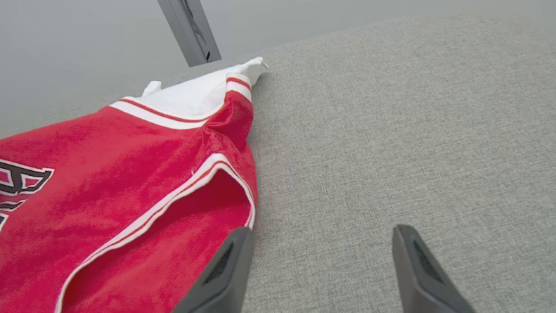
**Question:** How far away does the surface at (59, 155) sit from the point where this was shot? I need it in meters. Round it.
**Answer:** 0.26 m.

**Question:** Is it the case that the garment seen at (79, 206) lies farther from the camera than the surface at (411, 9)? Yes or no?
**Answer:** No.

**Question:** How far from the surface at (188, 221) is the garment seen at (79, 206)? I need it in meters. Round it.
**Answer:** 0.07 m.

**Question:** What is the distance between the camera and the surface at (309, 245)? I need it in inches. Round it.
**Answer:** 7 in.

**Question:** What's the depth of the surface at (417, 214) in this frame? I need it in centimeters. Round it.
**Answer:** 18 cm.

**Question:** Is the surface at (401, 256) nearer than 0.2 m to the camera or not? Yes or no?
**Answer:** Yes.

